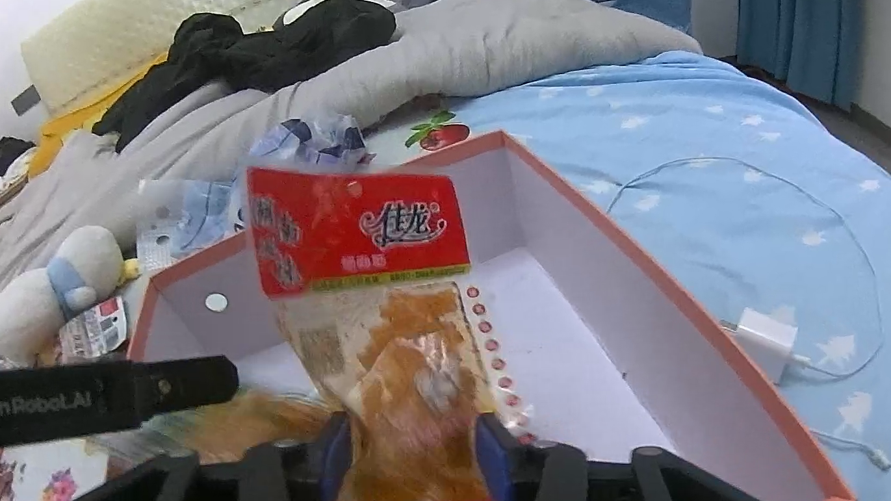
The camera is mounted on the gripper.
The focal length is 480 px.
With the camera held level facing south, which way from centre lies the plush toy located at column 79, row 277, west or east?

East

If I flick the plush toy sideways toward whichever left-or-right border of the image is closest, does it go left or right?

Left

